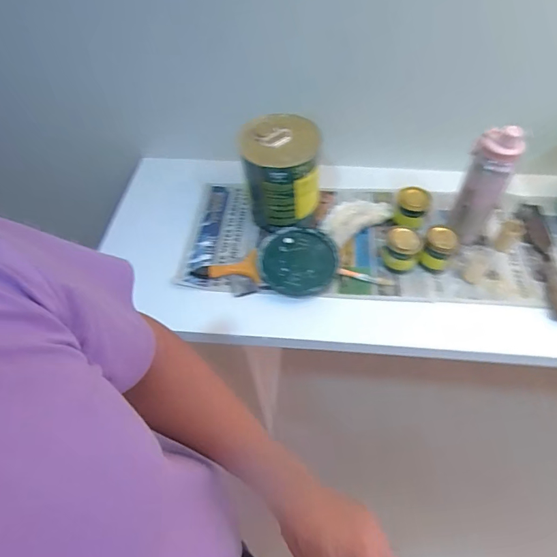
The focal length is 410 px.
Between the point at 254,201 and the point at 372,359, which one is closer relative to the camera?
the point at 254,201

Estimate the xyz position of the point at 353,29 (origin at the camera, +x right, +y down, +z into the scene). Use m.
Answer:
(0.100, -0.333, 0.527)

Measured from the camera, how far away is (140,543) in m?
0.26

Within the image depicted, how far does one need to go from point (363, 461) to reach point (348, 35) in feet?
4.03

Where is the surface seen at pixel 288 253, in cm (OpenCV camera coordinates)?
(2.1, -5.1, 84.0)

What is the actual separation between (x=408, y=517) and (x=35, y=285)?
1336 mm

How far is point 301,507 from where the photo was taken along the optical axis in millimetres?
417

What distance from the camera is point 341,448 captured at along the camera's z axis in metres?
1.34

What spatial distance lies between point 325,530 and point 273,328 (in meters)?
0.40

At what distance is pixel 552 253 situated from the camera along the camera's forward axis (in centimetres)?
82.9

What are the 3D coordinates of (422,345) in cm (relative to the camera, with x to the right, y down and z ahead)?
(26.2, 12.1, 73.3)

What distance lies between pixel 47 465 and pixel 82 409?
37 mm

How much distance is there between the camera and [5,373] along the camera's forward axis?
214 millimetres

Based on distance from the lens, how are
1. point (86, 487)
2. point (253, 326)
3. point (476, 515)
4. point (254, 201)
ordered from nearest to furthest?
point (86, 487) < point (253, 326) < point (254, 201) < point (476, 515)

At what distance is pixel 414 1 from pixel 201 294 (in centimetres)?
59.8

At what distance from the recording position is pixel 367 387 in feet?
4.66

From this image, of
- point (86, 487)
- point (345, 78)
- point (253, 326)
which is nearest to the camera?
point (86, 487)

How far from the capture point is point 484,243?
2.824ft

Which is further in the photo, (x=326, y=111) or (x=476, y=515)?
(x=476, y=515)

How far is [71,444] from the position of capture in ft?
0.76

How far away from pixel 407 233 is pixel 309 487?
0.52m

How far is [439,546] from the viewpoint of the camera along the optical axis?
1195 mm

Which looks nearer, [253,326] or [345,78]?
[345,78]
